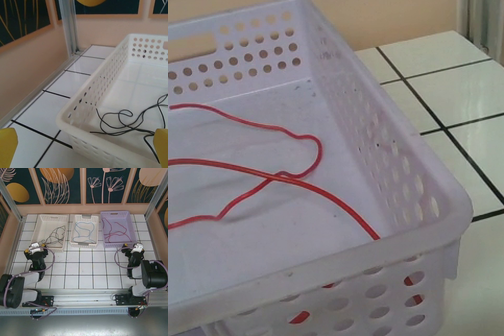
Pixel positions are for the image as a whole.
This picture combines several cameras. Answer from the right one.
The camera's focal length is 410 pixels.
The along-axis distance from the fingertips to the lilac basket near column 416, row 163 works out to 9 cm.
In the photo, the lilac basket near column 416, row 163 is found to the right of the gripper.
